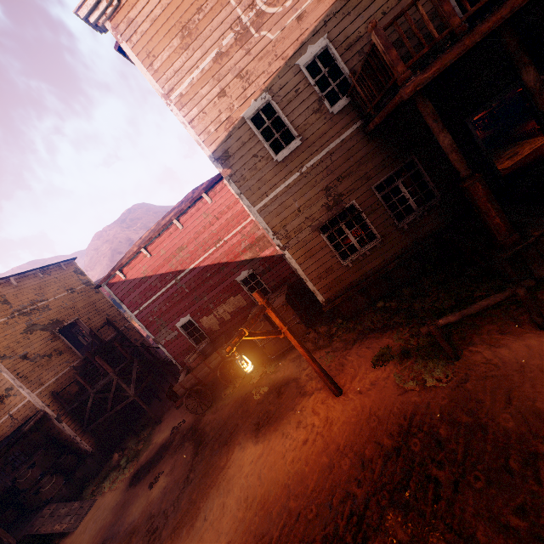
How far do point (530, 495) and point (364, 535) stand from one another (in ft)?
7.45

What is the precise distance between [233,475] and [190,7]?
12497mm

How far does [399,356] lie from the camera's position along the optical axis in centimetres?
642

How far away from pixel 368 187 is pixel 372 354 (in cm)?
481

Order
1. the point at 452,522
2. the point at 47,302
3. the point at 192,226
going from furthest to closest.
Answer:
the point at 47,302
the point at 192,226
the point at 452,522

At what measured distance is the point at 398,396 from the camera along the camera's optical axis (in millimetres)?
5656

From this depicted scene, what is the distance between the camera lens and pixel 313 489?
5207 mm

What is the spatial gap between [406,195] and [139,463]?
564 inches

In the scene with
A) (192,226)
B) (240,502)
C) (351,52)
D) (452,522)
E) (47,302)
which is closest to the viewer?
(452,522)

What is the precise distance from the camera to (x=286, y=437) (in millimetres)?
6836

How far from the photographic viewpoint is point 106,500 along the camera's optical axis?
1052 cm

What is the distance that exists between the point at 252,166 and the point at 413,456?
7.93 metres

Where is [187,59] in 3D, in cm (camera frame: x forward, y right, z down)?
(773, -240, -605)

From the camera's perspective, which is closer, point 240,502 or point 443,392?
point 443,392

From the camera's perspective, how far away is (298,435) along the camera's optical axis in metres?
6.62

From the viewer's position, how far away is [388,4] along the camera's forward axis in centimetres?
693

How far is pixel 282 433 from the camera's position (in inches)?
279

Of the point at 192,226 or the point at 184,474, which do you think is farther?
the point at 192,226

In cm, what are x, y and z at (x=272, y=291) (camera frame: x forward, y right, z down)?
(1248, 2, 88)

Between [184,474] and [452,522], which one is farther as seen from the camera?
[184,474]

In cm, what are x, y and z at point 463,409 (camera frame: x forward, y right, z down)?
(460, 324, 232)

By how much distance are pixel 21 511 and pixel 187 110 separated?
1913 centimetres

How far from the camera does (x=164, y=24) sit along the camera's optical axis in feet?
24.8
